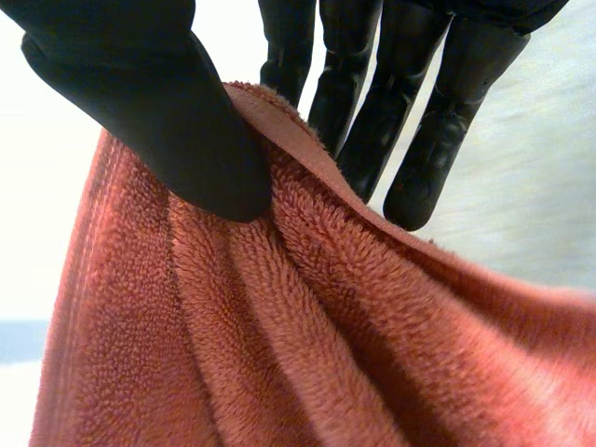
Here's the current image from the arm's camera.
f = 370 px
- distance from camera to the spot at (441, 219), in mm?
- About 643 mm from the camera.
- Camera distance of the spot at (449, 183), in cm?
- Its depth is about 64.7 cm.
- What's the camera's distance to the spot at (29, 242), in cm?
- The depth is 57.4 cm.
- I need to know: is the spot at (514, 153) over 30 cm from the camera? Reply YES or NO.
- YES
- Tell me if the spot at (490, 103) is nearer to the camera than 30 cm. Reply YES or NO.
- NO
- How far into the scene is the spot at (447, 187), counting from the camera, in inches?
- I'd estimate 25.5 in.
